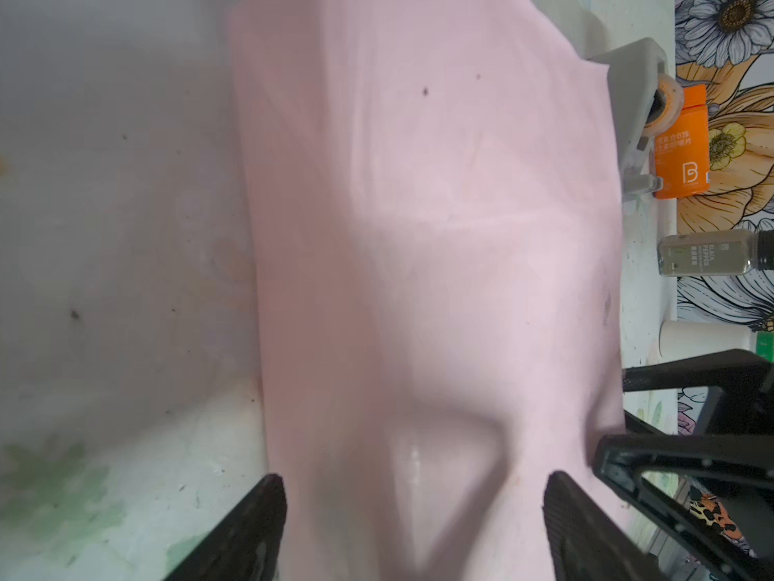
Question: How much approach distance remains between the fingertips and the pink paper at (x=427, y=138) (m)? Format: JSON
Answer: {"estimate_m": 0.014}

